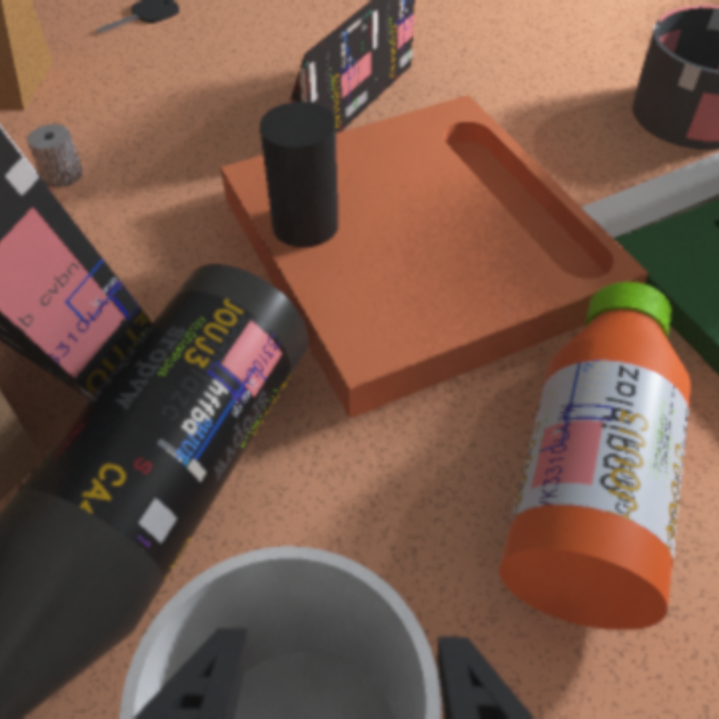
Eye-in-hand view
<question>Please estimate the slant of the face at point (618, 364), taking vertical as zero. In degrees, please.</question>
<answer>80</answer>
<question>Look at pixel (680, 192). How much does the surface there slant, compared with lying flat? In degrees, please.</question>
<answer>0</answer>
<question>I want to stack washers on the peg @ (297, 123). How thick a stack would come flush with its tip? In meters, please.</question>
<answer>0.05</answer>
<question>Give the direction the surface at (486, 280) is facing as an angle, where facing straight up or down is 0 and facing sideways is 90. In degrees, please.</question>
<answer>0</answer>
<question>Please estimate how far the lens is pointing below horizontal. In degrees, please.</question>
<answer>52</answer>
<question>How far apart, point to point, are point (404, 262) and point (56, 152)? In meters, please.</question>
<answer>0.18</answer>
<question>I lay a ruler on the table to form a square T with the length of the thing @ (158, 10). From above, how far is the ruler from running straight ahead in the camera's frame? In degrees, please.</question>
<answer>42</answer>
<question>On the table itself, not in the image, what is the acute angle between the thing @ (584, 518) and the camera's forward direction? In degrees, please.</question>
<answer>19</answer>
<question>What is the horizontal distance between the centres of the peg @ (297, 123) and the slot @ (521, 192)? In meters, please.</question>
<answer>0.10</answer>
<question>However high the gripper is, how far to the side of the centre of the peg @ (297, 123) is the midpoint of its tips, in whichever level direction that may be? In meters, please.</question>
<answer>0.22</answer>
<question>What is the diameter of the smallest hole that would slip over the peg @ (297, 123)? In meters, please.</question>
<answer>0.03</answer>
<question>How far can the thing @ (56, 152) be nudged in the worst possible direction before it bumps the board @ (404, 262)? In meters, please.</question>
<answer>0.08</answer>
